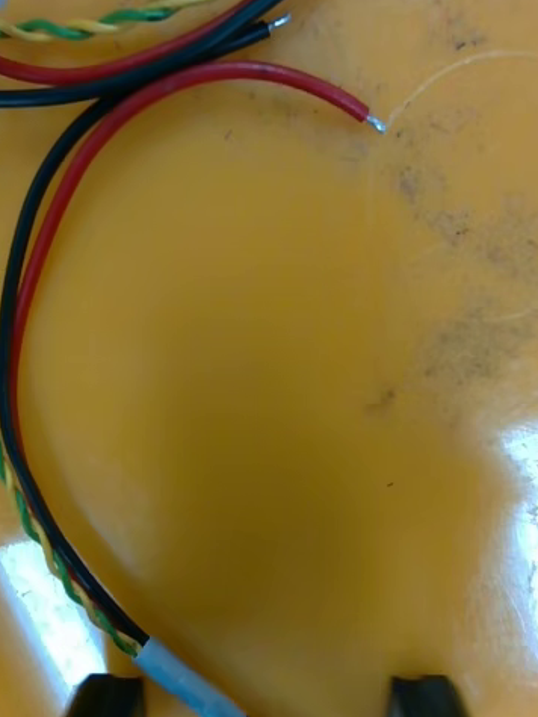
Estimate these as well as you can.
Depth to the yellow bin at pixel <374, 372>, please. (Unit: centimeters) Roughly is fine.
8 centimeters
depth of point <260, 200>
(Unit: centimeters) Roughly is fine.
8 centimeters
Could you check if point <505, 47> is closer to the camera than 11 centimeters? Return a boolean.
true
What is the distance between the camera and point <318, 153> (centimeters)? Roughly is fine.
8 centimeters
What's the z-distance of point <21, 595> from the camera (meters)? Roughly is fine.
0.10 meters
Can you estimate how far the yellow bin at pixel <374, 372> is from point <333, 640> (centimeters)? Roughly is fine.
5 centimeters
